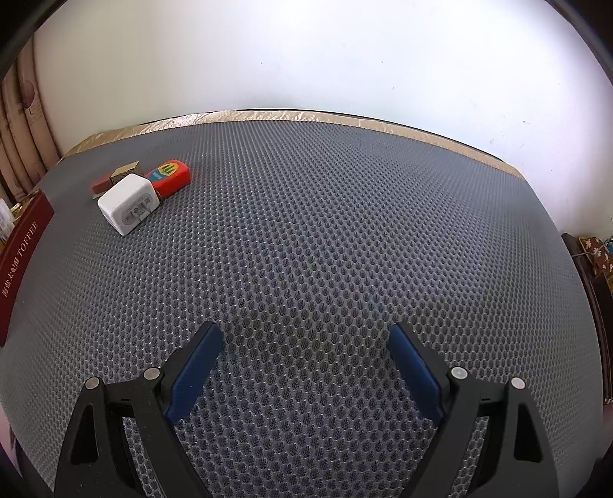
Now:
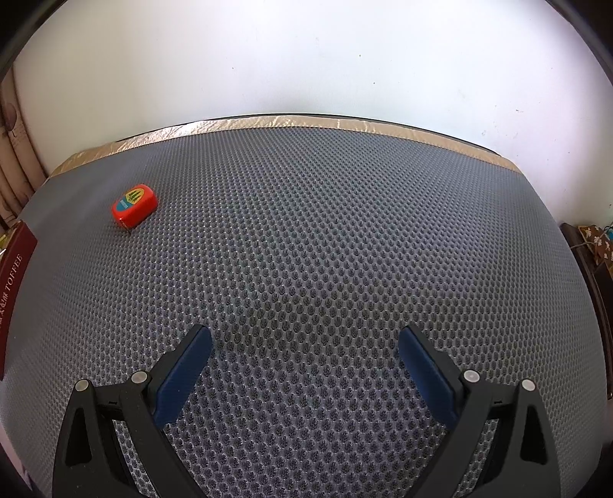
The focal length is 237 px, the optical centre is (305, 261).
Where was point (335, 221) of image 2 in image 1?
[352, 211]
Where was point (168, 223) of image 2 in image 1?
[198, 202]
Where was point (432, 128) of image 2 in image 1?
[444, 133]
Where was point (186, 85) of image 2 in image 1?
[214, 75]
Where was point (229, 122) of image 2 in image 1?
[256, 113]
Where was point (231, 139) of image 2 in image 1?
[257, 130]
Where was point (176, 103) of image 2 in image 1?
[202, 92]
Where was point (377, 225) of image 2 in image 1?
[388, 218]
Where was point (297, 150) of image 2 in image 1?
[320, 146]
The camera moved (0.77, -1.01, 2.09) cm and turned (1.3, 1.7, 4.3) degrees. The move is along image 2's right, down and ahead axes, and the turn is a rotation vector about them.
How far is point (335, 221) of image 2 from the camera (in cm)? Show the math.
Match in image 1: (352, 211)
Lens distortion: small
With the camera's turn undone = (352, 211) rotated by (-1.3, -1.7, -4.3) degrees = (341, 214)
Shift in y = 214 - 221 = -7 px, too small to triangulate
Estimated depth ≈ 16.6 cm
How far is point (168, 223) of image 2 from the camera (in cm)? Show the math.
Match in image 1: (198, 202)
Lens distortion: too large to triangulate
Estimated depth ≈ 17.6 cm
